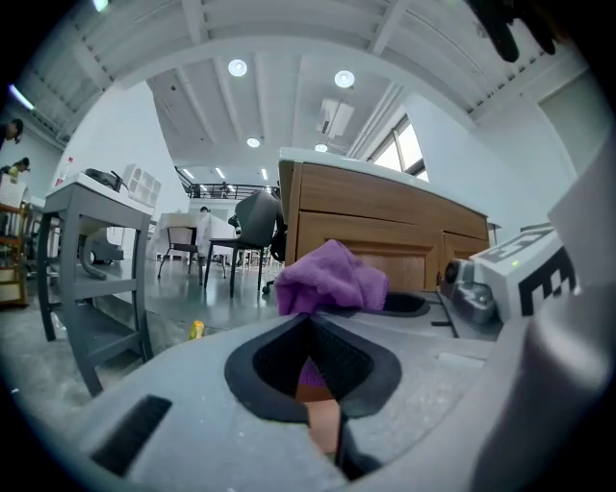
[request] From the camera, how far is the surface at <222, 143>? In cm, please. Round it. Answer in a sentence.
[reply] In this image, the depth of the surface at <222, 143> is roughly 550 centimeters.
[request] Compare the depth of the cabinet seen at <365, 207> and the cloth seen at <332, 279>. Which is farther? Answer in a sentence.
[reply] Of the cabinet seen at <365, 207> and the cloth seen at <332, 279>, the more distant from the viewpoint is the cabinet.
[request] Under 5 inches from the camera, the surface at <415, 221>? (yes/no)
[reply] No
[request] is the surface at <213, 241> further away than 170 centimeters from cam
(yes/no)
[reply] No
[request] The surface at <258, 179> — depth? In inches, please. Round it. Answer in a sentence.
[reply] Measured from the camera, the surface at <258, 179> is 277 inches away.
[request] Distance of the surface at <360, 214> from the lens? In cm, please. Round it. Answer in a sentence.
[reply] The camera is separated from the surface at <360, 214> by 20 centimeters.
